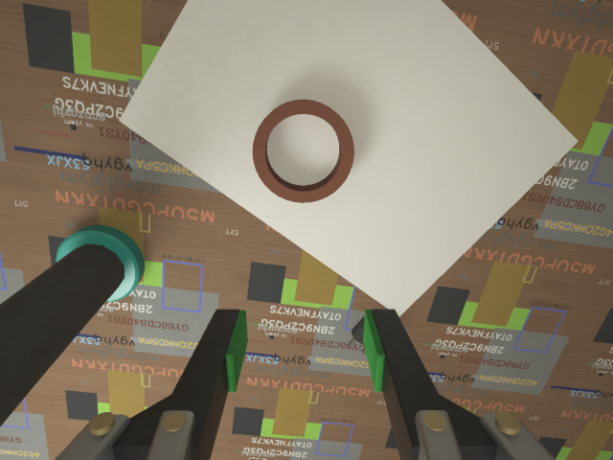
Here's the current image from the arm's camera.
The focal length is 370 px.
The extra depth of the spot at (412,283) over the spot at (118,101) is 8.4 centimeters.
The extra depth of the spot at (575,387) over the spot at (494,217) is 9.9 centimeters.
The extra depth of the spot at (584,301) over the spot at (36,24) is 12.6 centimeters.
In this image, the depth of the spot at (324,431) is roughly 53.7 centimeters.
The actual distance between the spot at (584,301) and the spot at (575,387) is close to 14.5 centimeters.
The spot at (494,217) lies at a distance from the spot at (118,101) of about 42.0 centimeters.
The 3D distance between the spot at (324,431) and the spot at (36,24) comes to 59.1 centimeters.
